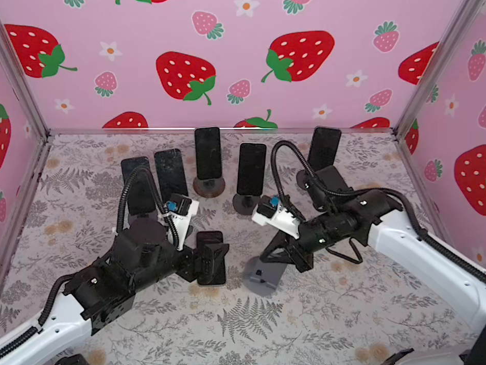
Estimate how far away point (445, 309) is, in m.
0.871
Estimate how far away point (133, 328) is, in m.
0.846
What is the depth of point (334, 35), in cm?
102.3
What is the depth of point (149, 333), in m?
0.843
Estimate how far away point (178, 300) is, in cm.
88.7
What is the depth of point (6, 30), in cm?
98.9
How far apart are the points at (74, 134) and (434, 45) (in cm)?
110.4
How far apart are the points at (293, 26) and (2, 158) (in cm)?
87.2
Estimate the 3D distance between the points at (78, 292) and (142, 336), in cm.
36.1
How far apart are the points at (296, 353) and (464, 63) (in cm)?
83.7
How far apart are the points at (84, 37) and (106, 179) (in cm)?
40.1
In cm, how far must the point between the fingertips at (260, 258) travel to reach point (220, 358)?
24.1
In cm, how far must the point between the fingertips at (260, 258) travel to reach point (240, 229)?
24.2
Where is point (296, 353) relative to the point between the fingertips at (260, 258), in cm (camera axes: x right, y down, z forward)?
8.7, 22.0, 5.3
